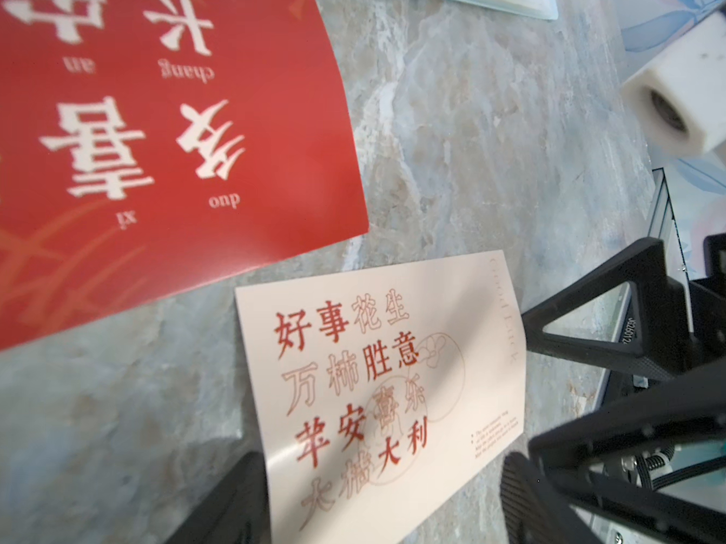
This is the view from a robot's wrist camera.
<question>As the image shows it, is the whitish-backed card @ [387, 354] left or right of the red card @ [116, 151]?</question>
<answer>Right.</answer>
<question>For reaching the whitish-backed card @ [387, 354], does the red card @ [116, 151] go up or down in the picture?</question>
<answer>Down.</answer>
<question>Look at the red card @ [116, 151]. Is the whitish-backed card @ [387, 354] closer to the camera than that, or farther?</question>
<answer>Farther.</answer>
